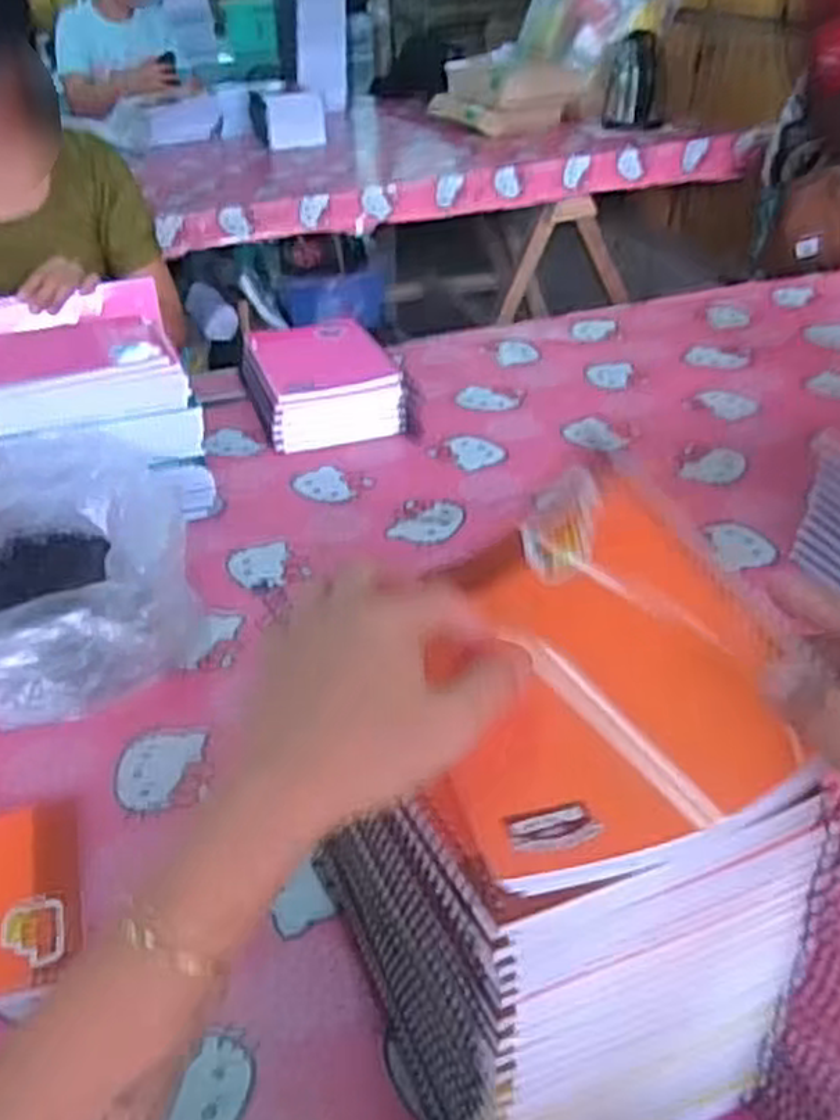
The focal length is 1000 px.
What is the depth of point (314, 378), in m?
1.162
